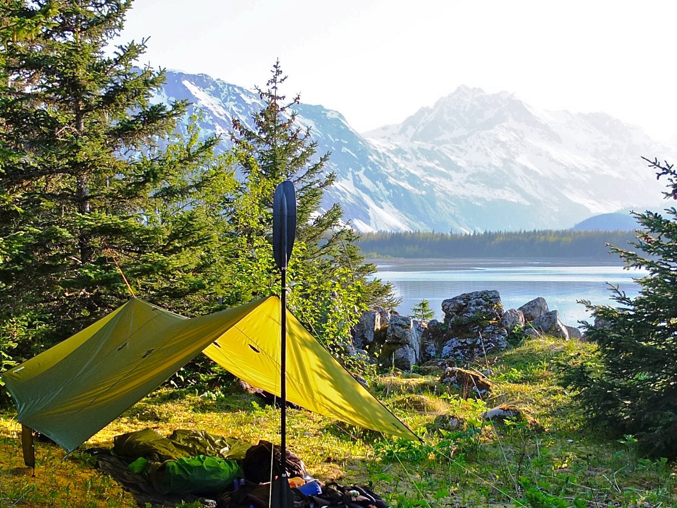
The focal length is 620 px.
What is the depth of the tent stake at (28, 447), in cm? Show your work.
Edges: (25, 426), (30, 468)
Physical size ≈ 38.5 cm
Size in the image = √((30 - 25)² + (468 - 426)²) = 42 px
Depth = focal length × physical size / size in the image = 620 × 38.5 / 42 = 568.3 cm
